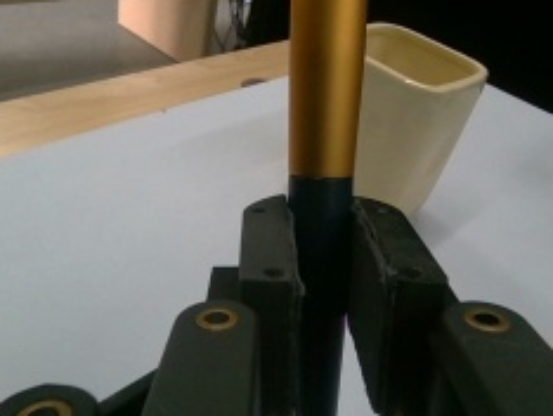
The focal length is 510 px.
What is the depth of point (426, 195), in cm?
35.9
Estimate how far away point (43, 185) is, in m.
0.320
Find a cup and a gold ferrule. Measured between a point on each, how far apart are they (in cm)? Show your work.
Cup: at (400, 138), depth ≈ 28.9 cm
Gold ferrule: at (341, 8), depth ≈ 8.7 cm
Offset in the image plane ≈ 6.5 cm
Depth offset = 28.9 - 8.7 = 20.2 cm
Straight-line distance = √(offset in the image plane² + depth offset²) = √(6.5² + 20.2²) = 21.2 cm
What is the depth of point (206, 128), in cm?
41.1
